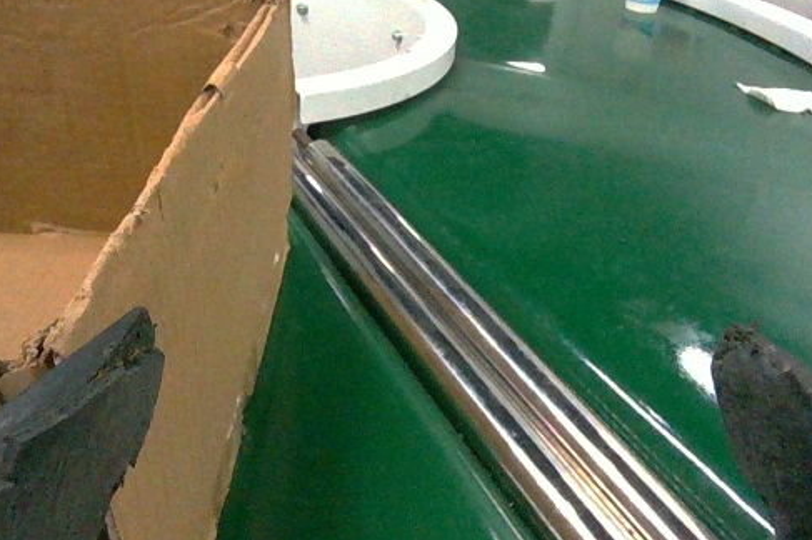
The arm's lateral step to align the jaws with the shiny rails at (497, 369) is 6.4 centimetres to the right.
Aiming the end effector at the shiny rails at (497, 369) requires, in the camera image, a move down.
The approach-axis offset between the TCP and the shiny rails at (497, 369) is 22.9 centimetres.
